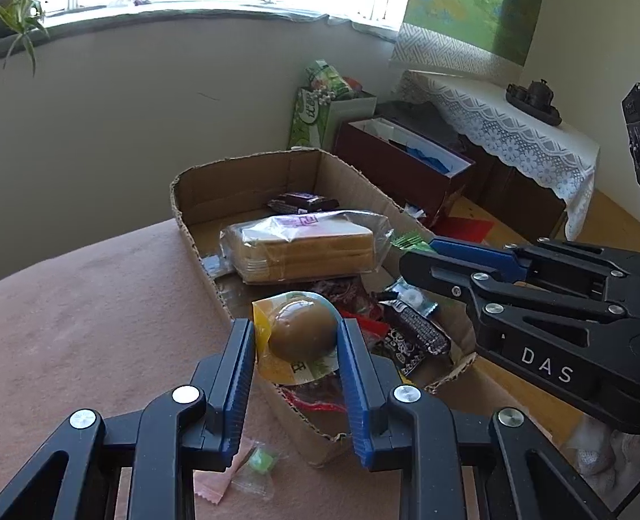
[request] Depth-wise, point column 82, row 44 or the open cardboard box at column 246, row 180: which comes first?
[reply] The open cardboard box at column 246, row 180 is in front.
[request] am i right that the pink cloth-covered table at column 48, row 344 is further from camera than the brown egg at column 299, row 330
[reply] Yes
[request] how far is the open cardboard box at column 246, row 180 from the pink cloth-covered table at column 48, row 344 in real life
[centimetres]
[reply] Close to 24.0 centimetres.
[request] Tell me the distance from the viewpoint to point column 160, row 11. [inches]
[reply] Roughly 18.3 inches.
